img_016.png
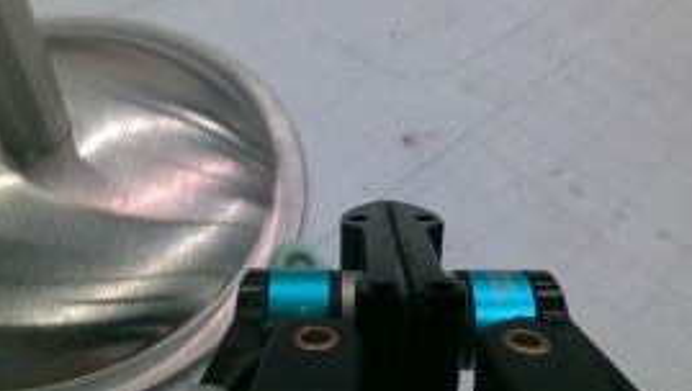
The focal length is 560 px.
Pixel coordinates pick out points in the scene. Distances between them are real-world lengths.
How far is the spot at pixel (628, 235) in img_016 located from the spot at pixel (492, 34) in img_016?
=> Straight line: 104 mm.
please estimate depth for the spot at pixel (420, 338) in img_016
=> Looks like 77 mm.
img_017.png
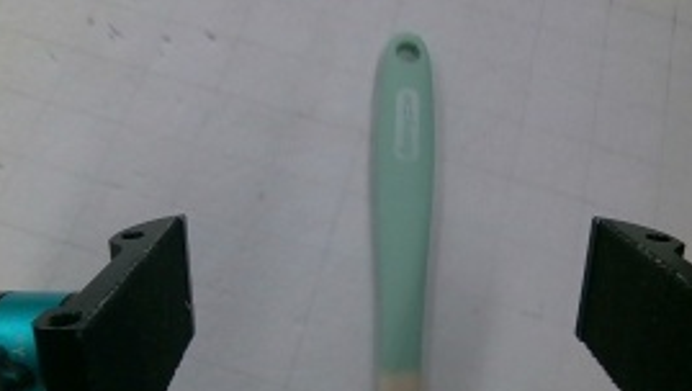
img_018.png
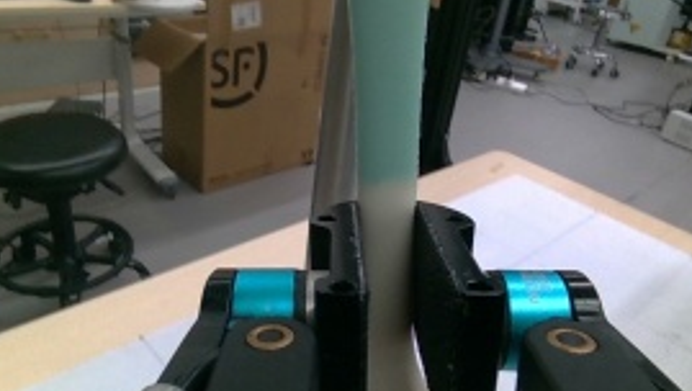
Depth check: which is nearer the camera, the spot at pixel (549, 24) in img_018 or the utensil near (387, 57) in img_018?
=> The utensil near (387, 57) in img_018, it seems.
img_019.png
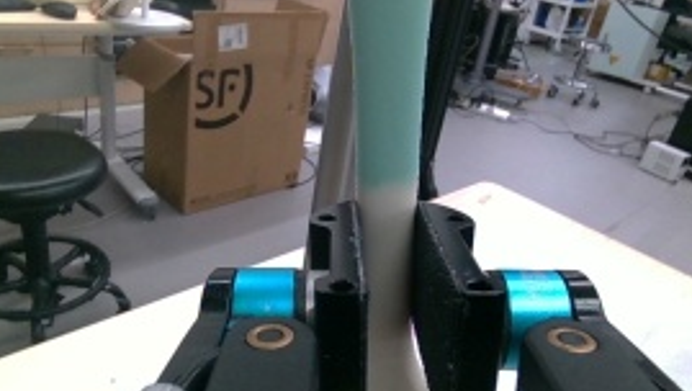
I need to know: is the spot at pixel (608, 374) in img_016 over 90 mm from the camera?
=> no
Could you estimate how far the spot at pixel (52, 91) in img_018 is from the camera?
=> Around 2265 mm.
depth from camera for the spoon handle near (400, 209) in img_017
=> The camera is 164 mm from the spoon handle near (400, 209) in img_017.
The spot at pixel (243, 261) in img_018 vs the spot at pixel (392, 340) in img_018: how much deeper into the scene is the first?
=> About 477 mm.
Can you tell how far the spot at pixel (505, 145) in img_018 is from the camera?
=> The depth is 2693 mm.
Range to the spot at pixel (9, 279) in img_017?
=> 150 mm, roughly.
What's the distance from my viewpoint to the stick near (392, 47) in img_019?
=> The depth is 90 mm.
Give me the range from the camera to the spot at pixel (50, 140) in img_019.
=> Looks like 1254 mm.
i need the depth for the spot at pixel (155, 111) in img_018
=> Its depth is about 2462 mm.
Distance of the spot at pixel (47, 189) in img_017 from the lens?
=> 160 mm from the camera.
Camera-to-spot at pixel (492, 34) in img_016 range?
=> Roughly 241 mm.
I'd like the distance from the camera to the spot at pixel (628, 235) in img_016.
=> About 182 mm from the camera.
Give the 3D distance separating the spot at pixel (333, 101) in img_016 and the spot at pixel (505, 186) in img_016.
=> Somewhere around 66 mm.
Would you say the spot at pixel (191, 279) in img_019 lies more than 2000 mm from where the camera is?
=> no
